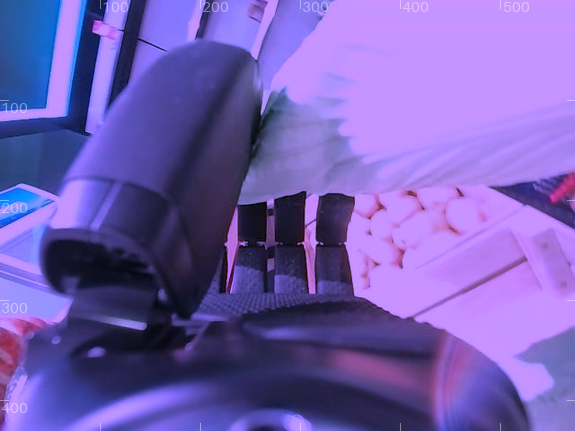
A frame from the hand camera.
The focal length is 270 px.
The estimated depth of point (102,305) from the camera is 5.4 cm.
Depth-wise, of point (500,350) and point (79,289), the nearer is point (79,289).
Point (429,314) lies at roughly 40.7 cm from the camera.
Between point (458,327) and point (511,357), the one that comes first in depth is point (511,357).
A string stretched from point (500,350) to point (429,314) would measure 8.8 cm.
